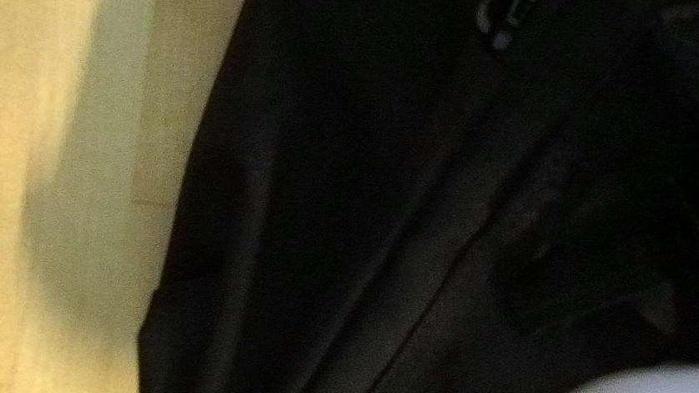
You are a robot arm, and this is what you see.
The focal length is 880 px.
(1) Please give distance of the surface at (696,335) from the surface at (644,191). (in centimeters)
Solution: 4.5 centimeters
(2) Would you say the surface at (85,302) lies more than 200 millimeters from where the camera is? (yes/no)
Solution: Yes
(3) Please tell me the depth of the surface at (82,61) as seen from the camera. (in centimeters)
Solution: 25.5 centimeters
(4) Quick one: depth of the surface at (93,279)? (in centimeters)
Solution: 27.7 centimeters
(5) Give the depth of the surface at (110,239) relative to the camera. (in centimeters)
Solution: 27.4 centimeters
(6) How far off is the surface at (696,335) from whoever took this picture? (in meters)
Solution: 0.116 meters
